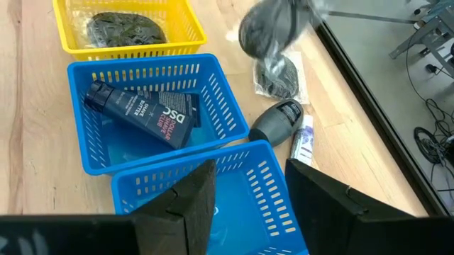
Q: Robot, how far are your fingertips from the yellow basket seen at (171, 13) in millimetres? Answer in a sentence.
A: The separation between the fingertips and the yellow basket seen at (171, 13) measures 304 mm.
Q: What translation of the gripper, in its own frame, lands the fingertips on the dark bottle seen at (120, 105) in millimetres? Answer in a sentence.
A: The end effector reaches the dark bottle seen at (120, 105) with its fingertips after moving 110 mm to the left, 2 mm up and 111 mm forward.
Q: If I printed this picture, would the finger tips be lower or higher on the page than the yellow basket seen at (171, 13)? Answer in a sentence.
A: In the picture, the finger tips appear lower than the yellow basket seen at (171, 13).
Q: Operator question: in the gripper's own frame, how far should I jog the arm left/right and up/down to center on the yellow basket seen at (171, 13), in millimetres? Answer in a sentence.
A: To center the yellow basket seen at (171, 13) on the tool axis, the gripper moves 93 mm to the left and 97 mm up.
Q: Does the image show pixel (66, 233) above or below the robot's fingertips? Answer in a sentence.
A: Pixel (66, 233) appears below the robot's fingertips in the image.
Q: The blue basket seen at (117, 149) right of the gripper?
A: No.
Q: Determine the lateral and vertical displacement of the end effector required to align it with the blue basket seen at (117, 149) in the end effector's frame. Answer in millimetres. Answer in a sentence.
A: In the gripper's frame, pointing the fingers straight at the blue basket seen at (117, 149) calls for a shift of 127 mm to the left and 49 mm down.
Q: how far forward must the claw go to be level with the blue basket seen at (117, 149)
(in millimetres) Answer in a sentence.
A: The forward offset of the blue basket seen at (117, 149) from the gripper's fingertips along the gripper's axis is 123 mm.
